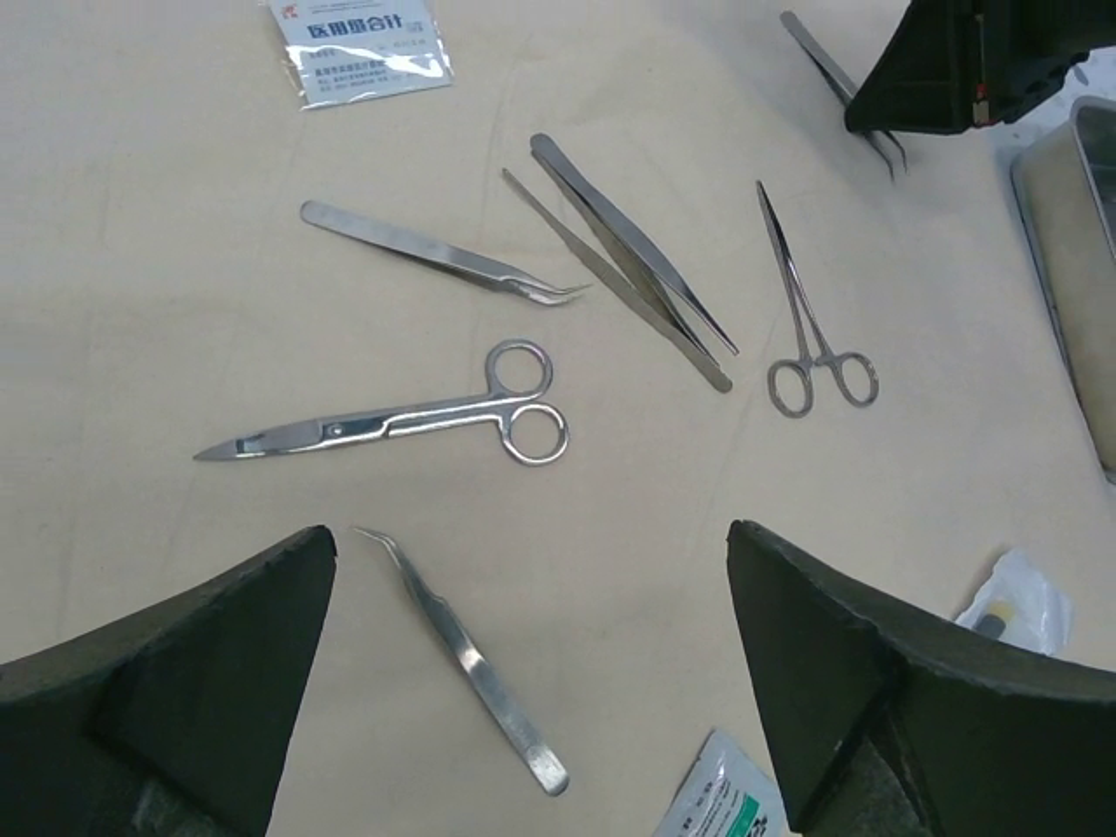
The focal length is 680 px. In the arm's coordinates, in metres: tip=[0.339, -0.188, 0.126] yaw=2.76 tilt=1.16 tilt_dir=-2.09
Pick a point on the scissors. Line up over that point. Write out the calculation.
Scissors: at (501, 405)
Spot straight below the gripper: (449, 575)
Gap right in the image ≈ 0.017 m
Gap up in the image ≈ 0.067 m
Image right, in the arm's axes = (cos(yaw), sin(yaw)) = (cos(2.76), sin(2.76)) = (-0.928, 0.372)
Image up, in the arm's axes = (-sin(yaw), cos(yaw)) = (-0.372, -0.928)
Move = gap right × image right + gap up × image up = 0.017 × (-0.928, 0.372) + 0.067 × (-0.372, -0.928) = (-0.041, -0.056) m
New position = tip + move = (0.339, -0.188) + (-0.041, -0.056) = (0.298, -0.244) m
Distance to move = √((-0.041)² + (-0.056)²) = 0.069 m
Lined up before the move (within 0.02 m)? 0.069 ≥ 0.02, so no
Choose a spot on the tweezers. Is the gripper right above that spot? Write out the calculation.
Tweezers: at (475, 269)
Spot straight below the gripper: (449, 575)
Gap right in the image ≈ 0.003 m
Gap up in the image ≈ 0.121 m
Image right, in the arm's axes = (cos(yaw), sin(yaw)) = (cos(2.76), sin(2.76)) = (-0.928, 0.372)
Image up, in the arm's axes = (-sin(yaw), cos(yaw)) = (-0.372, -0.928)
Move = gap right × image right + gap up × image up = 0.003 × (-0.928, 0.372) + 0.121 × (-0.372, -0.928) = (-0.048, -0.111) m
New position = tip + move = (0.339, -0.188) + (-0.048, -0.111) = (0.291, -0.299) m
Distance to move = √((-0.048)² + (-0.111)²) = 0.121 m
Lined up (within 0.02 m)? 0.121 ≥ 0.02, so no
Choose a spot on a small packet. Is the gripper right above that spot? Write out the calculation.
Small packet: at (354, 51)
Spot straight below the gripper: (449, 575)
Gap right in the image ≈ -0.053 m
Gap up in the image ≈ 0.213 m
Image right, in the arm's axes = (cos(yaw), sin(yaw)) = (cos(2.76), sin(2.76)) = (-0.928, 0.372)
Image up, in the arm's axes = (-sin(yaw), cos(yaw)) = (-0.372, -0.928)
Move = gap right × image right + gap up × image up = -0.053 × (-0.928, 0.372) + 0.213 × (-0.372, -0.928) = (-0.030, -0.217) m
New position = tip + move = (0.339, -0.188) + (-0.030, -0.217) = (0.309, -0.405) m
Distance to move = √((-0.030)² + (-0.217)²) = 0.219 m
Lined up (within 0.02 m)? 0.219 ≥ 0.02, so no
